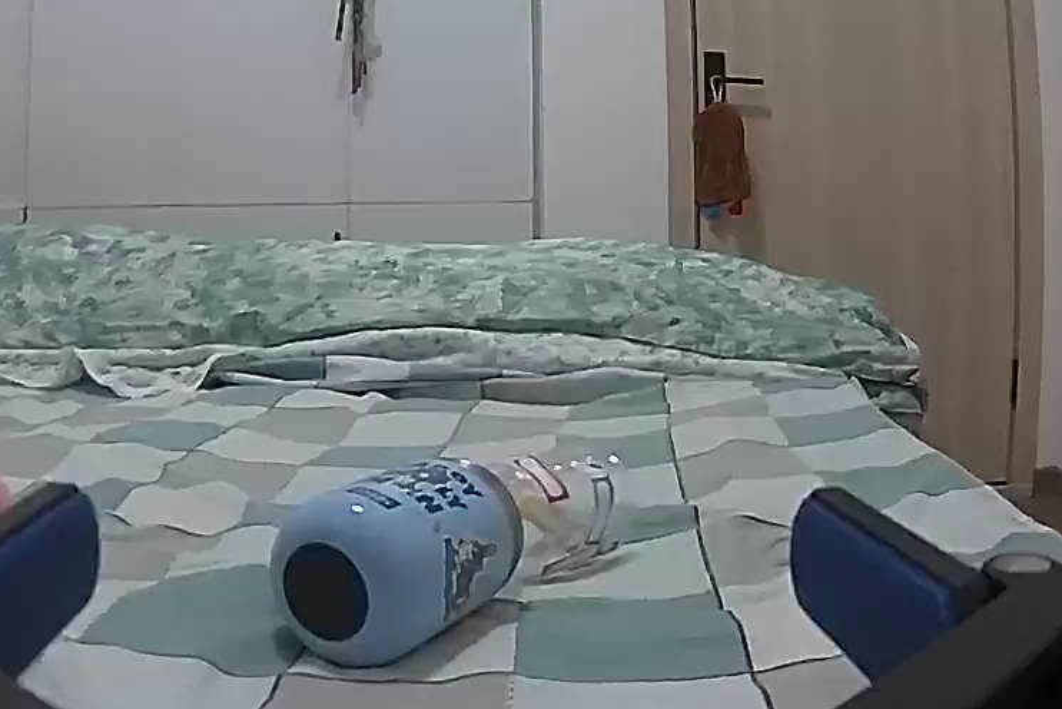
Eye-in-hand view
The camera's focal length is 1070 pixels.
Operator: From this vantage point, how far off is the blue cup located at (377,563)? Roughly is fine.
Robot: Roughly 17 inches.
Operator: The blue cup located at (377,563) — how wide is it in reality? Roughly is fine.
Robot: It measures about 3 inches.
